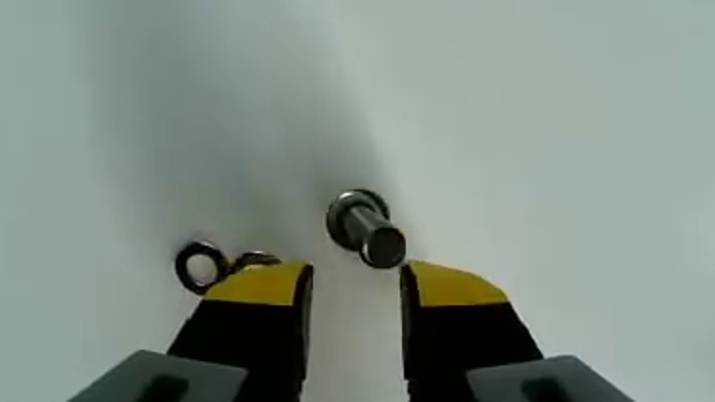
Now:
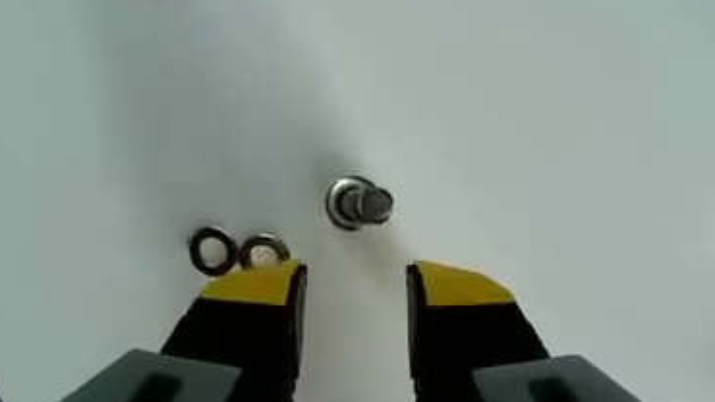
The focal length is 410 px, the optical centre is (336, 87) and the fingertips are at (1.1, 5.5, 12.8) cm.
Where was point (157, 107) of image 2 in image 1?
[143, 105]
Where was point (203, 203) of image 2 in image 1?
[197, 211]
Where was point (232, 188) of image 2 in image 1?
[224, 197]
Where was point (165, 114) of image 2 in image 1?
[152, 114]
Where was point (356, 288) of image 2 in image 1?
[359, 304]
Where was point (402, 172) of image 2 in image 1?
[413, 177]
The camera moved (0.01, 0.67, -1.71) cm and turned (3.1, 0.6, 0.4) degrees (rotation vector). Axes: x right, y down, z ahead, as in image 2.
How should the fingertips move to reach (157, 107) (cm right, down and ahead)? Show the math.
Same point in image 1: (143, 105)
Lens distortion: large, but it has little effect on this depth
With the camera's turn undone = (143, 105) rotated by (-3.1, -0.6, -0.4) degrees = (137, 129)
Disparity in y = 129 - 107 = 22 px
Pixels from centre = 129 - 87 = 42 px
Depth = (focal length · move down - pixels from centre · move ahead) / disparity = (410 · 0.67 - 42 · (-1.71)) / 22 = (274.7 - (-71.82)) / 22 = 346.52 / 22 = 15.8 cm
Right of the camera ≈ -7.4 cm
Down from the camera ≈ 0.8 cm
Offset = (right, down, depth) - fingertips = (-7.4, 0.8, 15.8) - (1.1, 5.5, 12.8) = (-8.5, -4.7, 3.0) cm
Between the fingers? no
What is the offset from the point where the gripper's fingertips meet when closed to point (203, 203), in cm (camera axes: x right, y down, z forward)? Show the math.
Same point in image 1: (197, 211)
Lens distortion: small
With the camera's turn undone = (197, 211) rotated by (-3.1, -0.6, -0.4) degrees = (191, 237)
Disparity in y = 237 - 203 = 34 px
Pixels from centre = 237 - 87 = 150 px
Depth = (focal length · move down - pixels from centre · move ahead) / disparity = (410 · 0.67 - 150 · (-1.71)) / 34 = (274.7 - (-256.5)) / 34 = 531.2 / 34 = 15.6 cm
Right of the camera ≈ -5.4 cm
Down from the camera ≈ 4.7 cm
Offset = (right, down, depth) - fingertips = (-5.4, 4.7, 15.6) - (1.1, 5.5, 12.8) = (-6.5, -0.8, 2.8) cm
Between the fingers? no
